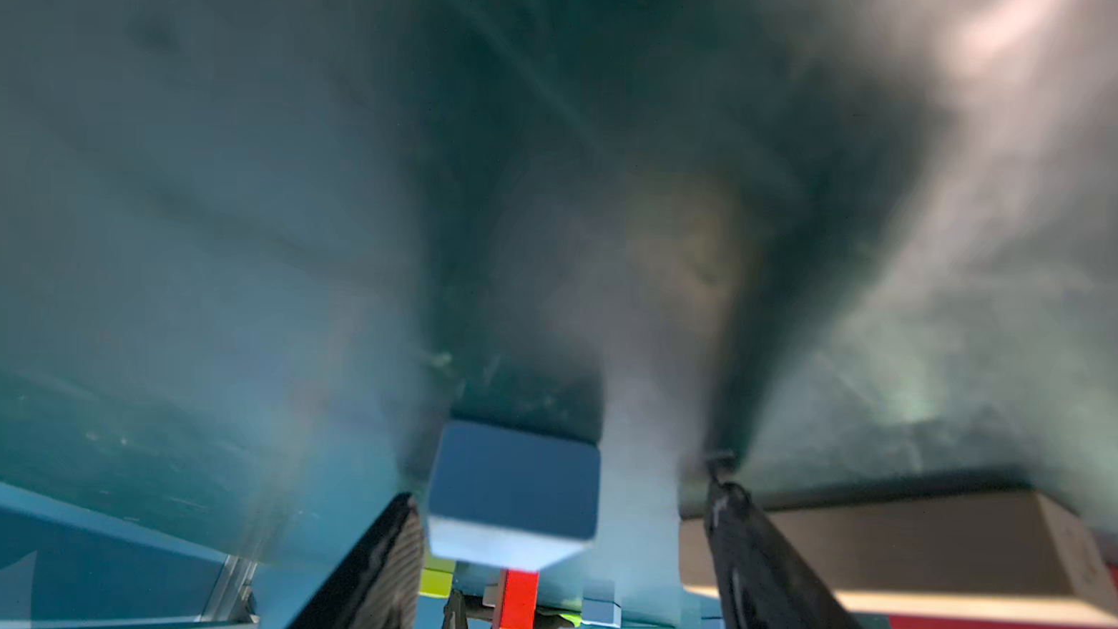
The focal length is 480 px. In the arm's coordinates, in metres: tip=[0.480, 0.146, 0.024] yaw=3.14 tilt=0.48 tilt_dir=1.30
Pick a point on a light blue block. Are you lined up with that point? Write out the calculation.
Light blue block: at (512, 489)
Going straight down, the gripper lands at: (585, 470)
Error right in the picture ≈ -0.012 m
Error up in the picture ≈ 0.020 m (measured parallel to the ground, though from here the point appears below the landing spot)
Picture right, in the arm's axes = (cos(yaw), sin(yaw)) = (cos(3.14), sin(3.14)) = (-1.000, 0.002)
Picture up, in the arm's axes = (-sin(yaw), cos(yaw)) = (-0.002, -1.000)
Move = error right * picture right + error up * picture up = -0.012 * (-1.000, 0.002) + 0.020 * (-0.002, -1.000) = (0.012, -0.020) m
Goal = tip + move = (0.480, 0.146) + (0.012, -0.020) = (0.492, 0.126) m
Distance to move = sqrt(0.012^2 + (-0.020)^2) = 0.023 m
Lined up (within 0.02 m)? 0.023 >= 0.02, so no
